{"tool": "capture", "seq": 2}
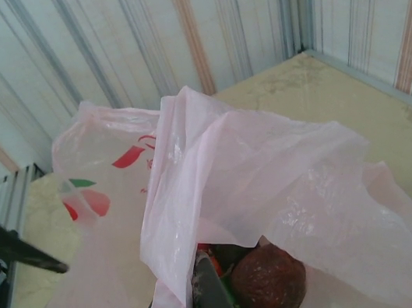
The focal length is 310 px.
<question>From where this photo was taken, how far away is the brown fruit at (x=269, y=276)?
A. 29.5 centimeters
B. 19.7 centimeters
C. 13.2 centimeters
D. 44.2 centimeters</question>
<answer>A. 29.5 centimeters</answer>
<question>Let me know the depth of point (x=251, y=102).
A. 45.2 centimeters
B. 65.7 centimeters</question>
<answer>B. 65.7 centimeters</answer>
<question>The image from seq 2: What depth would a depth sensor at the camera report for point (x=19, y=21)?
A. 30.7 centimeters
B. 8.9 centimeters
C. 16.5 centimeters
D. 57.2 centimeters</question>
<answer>D. 57.2 centimeters</answer>
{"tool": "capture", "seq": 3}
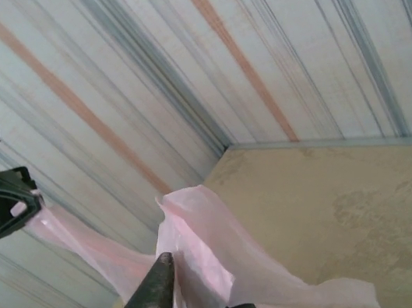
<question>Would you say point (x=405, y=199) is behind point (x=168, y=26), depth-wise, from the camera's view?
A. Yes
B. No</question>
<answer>B. No</answer>
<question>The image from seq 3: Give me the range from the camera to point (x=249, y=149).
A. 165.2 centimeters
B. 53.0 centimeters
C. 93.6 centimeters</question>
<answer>C. 93.6 centimeters</answer>
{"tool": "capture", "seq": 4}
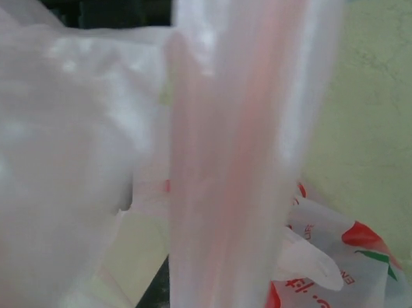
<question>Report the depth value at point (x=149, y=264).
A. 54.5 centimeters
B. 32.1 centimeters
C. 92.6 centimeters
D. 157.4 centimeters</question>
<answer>B. 32.1 centimeters</answer>
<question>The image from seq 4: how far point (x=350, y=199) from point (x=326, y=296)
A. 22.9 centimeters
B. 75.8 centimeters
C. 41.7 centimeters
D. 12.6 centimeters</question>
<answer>A. 22.9 centimeters</answer>
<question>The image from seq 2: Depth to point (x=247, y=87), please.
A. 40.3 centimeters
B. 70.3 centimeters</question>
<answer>B. 70.3 centimeters</answer>
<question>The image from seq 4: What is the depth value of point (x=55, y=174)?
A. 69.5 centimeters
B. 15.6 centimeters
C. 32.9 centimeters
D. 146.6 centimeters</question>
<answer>B. 15.6 centimeters</answer>
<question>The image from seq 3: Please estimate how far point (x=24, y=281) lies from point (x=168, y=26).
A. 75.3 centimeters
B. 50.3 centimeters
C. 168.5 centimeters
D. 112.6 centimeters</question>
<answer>A. 75.3 centimeters</answer>
